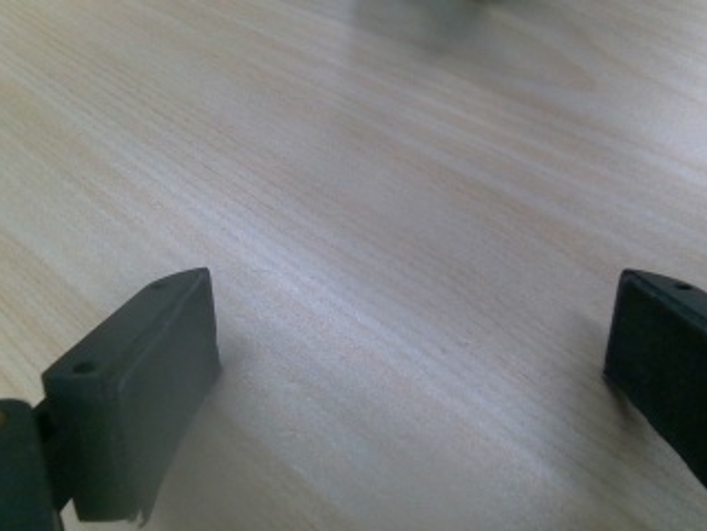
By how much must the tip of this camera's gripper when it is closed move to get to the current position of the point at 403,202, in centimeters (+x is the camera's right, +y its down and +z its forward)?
(0.0, -2.3, 1.1)

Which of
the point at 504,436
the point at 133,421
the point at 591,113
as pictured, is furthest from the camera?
the point at 591,113

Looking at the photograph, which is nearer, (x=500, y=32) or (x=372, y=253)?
(x=372, y=253)

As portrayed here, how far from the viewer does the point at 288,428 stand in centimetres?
9.8

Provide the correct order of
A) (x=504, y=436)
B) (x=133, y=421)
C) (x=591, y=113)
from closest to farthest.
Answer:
(x=133, y=421) → (x=504, y=436) → (x=591, y=113)

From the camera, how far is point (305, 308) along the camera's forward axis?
0.362ft

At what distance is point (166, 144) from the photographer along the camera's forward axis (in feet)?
0.44

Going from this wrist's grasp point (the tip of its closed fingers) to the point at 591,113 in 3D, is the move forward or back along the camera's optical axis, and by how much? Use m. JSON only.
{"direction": "forward", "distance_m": 0.023}

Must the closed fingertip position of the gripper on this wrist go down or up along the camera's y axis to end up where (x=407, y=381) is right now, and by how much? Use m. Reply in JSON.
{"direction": "down", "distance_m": 0.018}

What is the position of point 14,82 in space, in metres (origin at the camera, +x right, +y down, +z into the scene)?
(-0.102, -0.055, 0.147)

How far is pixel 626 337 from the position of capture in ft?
0.27

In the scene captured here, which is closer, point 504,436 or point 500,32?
point 504,436

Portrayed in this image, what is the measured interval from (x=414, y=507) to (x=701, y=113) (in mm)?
133

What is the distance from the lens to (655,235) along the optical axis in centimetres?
11.6

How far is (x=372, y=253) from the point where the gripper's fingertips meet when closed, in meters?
0.01

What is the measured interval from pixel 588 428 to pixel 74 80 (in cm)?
16.8

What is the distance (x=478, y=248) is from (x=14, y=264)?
0.11 meters

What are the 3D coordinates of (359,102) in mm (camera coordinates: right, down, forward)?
(2, -47, 139)

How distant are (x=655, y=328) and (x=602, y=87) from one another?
0.308 ft

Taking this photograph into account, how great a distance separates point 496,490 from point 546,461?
0.039 feet

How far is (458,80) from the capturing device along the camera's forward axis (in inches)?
5.61

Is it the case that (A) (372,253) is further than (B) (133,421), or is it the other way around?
(A) (372,253)

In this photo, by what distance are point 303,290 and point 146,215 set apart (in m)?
0.05

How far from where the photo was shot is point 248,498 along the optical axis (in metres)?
0.09

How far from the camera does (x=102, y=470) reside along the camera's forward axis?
6.1 centimetres

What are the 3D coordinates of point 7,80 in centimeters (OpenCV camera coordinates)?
(-10.5, -5.6, 14.8)

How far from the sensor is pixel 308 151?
0.13 meters
